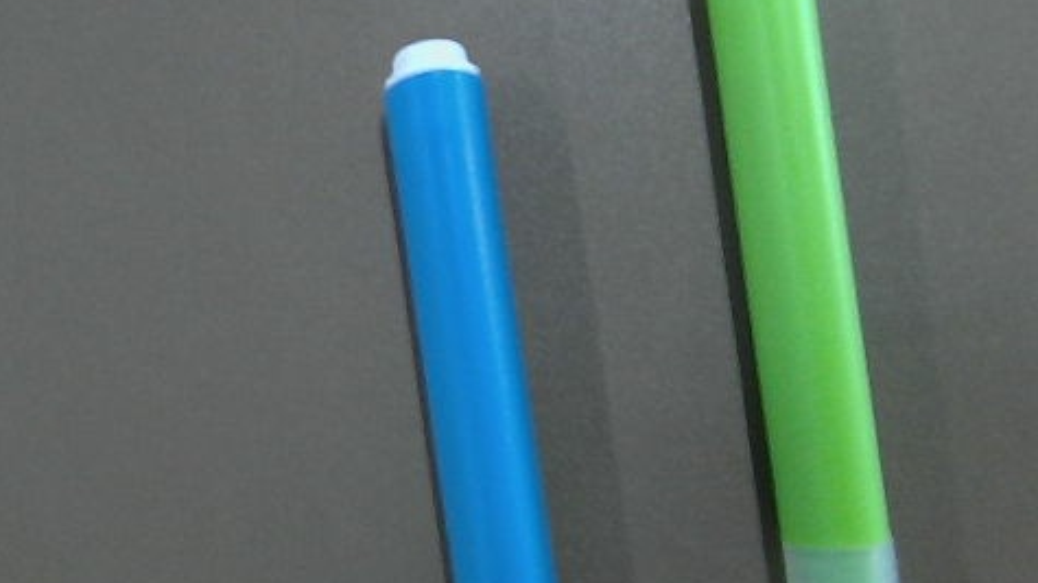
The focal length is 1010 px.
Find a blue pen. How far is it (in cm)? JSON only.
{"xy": [438, 116], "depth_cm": 15.2}
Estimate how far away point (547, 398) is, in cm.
16.1
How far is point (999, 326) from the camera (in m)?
0.156
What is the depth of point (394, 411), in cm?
16.3
